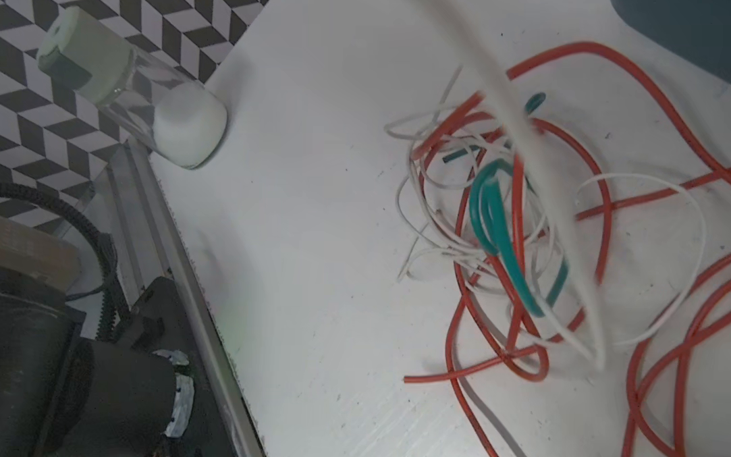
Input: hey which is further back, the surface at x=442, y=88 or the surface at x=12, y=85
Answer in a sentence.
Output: The farther one is the surface at x=12, y=85.
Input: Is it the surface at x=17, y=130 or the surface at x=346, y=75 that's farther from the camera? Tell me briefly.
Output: The surface at x=17, y=130, by depth.
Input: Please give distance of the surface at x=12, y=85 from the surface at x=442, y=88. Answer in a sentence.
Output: That's roughly 42.4 cm.
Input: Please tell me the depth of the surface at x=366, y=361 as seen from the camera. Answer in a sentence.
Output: That's 24.7 cm.
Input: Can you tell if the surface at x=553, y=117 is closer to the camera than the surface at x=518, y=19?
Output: yes
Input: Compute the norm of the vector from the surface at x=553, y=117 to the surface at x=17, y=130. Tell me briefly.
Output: Around 52.1 cm, point to point.
